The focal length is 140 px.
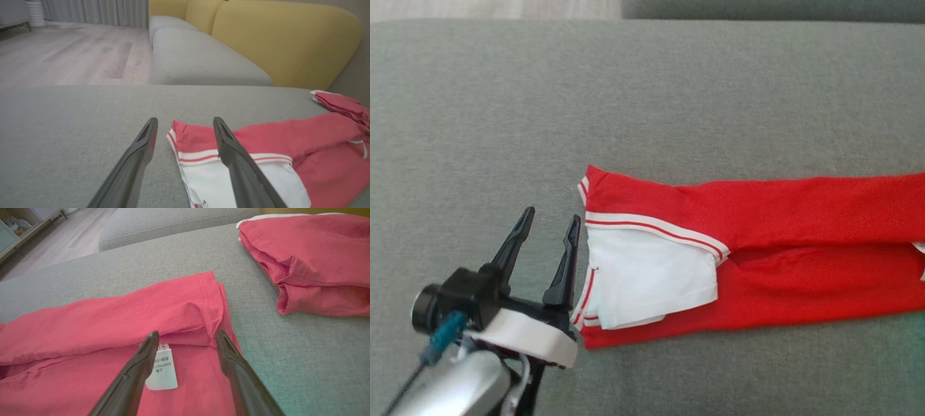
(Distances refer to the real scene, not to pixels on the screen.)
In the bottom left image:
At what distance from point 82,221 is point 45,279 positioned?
237.9 cm

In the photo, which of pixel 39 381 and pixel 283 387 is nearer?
pixel 283 387

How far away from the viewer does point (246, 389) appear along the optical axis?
0.065m

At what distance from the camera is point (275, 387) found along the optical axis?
0.359 ft

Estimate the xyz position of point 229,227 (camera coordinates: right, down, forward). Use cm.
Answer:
(8.5, -18.6, 27.2)

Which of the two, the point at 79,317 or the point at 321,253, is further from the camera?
the point at 79,317

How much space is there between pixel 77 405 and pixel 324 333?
229mm

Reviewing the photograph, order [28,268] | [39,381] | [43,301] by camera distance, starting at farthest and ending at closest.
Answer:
[28,268] > [43,301] > [39,381]

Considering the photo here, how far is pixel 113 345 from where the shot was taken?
13.4 centimetres

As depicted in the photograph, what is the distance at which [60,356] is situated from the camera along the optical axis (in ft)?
0.472

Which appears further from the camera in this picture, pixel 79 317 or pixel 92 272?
pixel 92 272

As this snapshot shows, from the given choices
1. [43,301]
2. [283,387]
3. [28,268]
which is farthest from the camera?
[28,268]

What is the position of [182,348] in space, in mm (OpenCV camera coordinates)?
(-3, 23, 134)

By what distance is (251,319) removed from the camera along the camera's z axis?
0.141 meters

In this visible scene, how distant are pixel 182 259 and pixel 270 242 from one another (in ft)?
0.384

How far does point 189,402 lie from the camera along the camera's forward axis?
0.106 meters

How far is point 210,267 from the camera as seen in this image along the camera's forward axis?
19.5cm

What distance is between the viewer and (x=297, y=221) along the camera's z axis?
15.6 centimetres

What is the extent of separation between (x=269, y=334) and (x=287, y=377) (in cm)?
3.8

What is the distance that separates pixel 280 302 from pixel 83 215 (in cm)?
302.6

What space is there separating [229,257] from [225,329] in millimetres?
126

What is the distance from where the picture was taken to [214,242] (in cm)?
23.4

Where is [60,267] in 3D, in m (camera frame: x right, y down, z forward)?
(-0.279, -0.126, 0.309)
